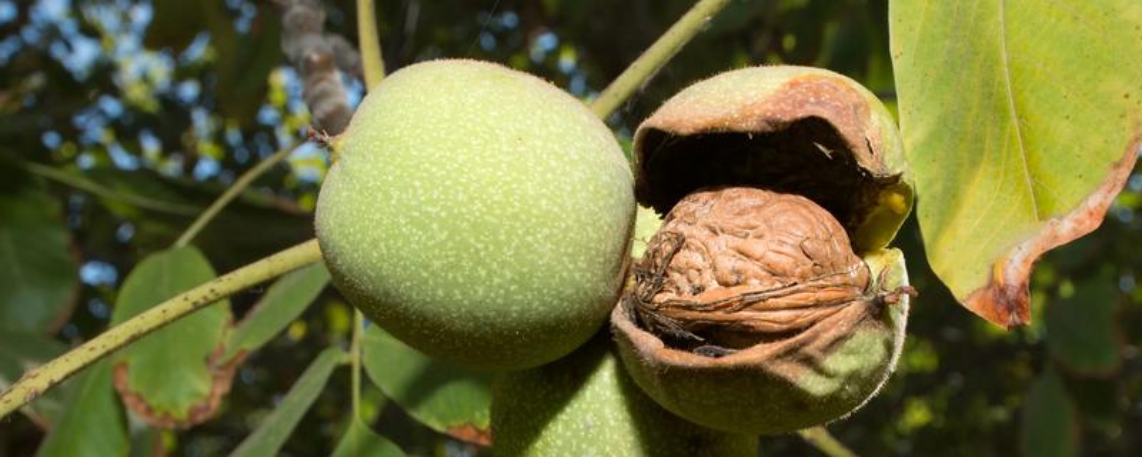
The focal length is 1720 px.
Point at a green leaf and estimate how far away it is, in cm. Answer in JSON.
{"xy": [176, 347], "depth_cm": 41.3}
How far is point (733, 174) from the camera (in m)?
0.33
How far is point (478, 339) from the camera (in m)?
0.30
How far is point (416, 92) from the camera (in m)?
0.30
